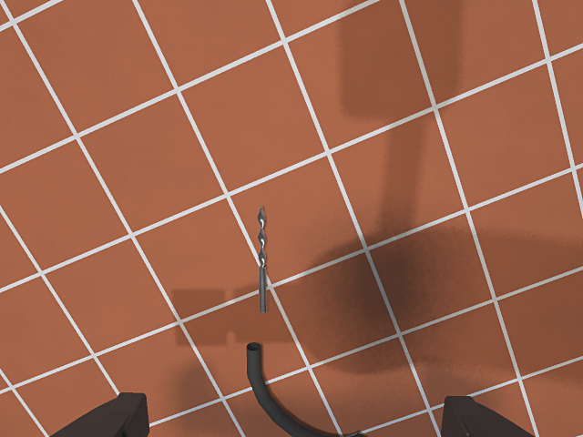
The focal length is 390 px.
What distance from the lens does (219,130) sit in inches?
6.37

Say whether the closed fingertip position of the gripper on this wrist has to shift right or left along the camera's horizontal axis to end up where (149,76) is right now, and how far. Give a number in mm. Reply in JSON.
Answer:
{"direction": "left", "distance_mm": 58}

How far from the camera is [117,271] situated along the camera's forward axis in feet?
0.585

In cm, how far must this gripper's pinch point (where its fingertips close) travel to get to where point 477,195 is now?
11.6

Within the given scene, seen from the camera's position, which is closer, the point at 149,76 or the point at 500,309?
the point at 149,76

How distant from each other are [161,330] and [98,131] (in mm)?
94

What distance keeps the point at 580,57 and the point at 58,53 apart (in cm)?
20.6

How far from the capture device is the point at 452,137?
16.3 cm

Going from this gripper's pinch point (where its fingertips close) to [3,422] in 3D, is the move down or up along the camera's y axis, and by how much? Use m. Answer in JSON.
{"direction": "down", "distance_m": 0.038}

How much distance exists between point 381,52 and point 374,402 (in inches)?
6.48

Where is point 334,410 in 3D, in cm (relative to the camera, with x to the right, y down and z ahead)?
(2.2, 9.7, 19.8)

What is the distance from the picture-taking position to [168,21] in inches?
5.94

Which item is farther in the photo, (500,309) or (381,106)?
(500,309)

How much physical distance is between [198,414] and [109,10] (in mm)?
188

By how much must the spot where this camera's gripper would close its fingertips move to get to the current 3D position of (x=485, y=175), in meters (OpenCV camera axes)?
(0.082, -0.086, 0.033)

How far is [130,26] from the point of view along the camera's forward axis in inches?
5.96

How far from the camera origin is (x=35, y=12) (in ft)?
0.492

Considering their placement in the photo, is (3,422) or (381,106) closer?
(381,106)

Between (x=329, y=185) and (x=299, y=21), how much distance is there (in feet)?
0.215

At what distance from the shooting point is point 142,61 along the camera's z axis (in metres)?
0.155

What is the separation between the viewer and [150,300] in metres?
0.182

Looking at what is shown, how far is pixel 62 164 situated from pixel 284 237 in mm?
99

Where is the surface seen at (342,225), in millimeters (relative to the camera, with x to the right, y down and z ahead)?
(23, 3, 173)

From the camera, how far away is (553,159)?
0.165 m

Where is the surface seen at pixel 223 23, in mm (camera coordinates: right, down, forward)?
(-26, -76, 151)
